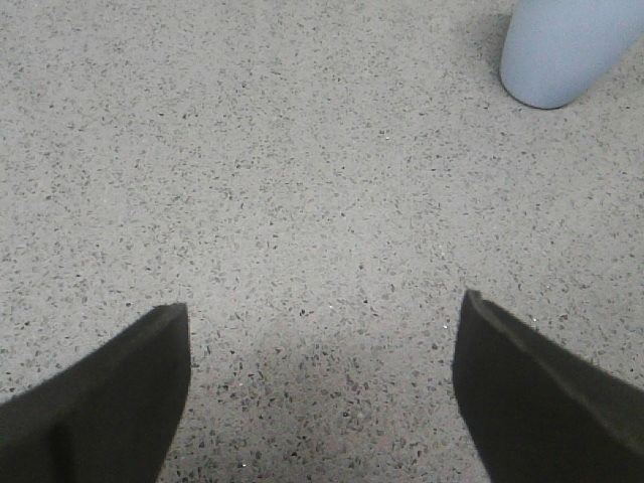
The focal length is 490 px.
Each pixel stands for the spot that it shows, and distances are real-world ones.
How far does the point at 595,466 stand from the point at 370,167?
239 millimetres

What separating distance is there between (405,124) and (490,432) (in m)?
0.24

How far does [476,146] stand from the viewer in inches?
12.29

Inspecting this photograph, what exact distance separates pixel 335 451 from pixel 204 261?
0.370 ft

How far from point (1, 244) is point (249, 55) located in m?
0.18

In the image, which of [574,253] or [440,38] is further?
[440,38]

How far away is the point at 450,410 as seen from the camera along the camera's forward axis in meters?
0.23

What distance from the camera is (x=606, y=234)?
0.948 ft

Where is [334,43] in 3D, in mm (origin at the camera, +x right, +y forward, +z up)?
(8, 346, 122)

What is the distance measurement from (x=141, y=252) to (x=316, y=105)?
0.462 ft

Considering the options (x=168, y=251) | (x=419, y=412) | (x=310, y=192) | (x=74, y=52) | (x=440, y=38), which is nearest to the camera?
(x=419, y=412)

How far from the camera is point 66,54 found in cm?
32.0

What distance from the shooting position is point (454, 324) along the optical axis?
0.833 ft

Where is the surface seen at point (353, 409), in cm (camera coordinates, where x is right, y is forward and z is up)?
(1.4, 23.1, -8.9)

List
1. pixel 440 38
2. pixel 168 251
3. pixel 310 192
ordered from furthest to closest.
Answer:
1. pixel 440 38
2. pixel 310 192
3. pixel 168 251

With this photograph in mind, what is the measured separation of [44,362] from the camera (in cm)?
23.0

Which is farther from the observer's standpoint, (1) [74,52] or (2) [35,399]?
(1) [74,52]

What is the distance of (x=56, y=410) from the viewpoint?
0.07m

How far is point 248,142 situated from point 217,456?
0.17 metres

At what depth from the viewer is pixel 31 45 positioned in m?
0.32

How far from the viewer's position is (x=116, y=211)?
0.884 feet

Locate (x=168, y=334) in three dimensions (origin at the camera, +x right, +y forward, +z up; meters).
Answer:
(-0.031, 0.101, -0.023)
